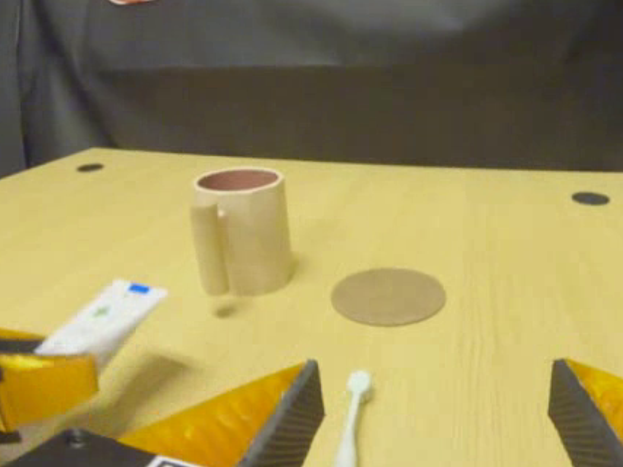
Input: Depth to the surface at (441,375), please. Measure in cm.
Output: Roughly 27.1 cm from the viewpoint.
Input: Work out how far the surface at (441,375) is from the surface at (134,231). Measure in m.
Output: It comes to 0.399 m.
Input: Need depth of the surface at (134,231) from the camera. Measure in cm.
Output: Around 53.2 cm.
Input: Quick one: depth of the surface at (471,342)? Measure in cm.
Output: Around 30.0 cm.
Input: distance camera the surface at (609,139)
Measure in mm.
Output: The camera is 608 mm from the surface at (609,139).
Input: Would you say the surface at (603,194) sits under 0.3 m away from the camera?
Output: nope
